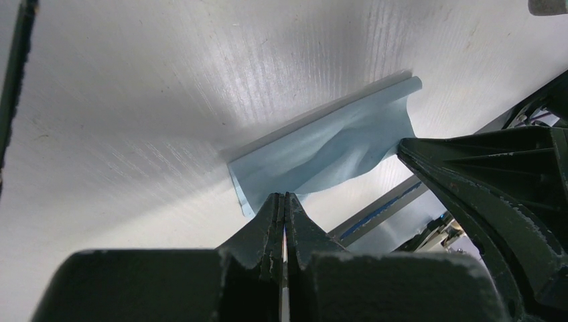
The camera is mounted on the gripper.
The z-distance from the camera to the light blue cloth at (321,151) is 18.7cm.
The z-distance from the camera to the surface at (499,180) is 15.1cm.
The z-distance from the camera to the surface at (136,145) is 11.7cm.
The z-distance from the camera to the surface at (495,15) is 19.7cm.
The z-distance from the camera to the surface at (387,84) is 18.5cm.
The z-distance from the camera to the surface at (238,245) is 8.0cm.
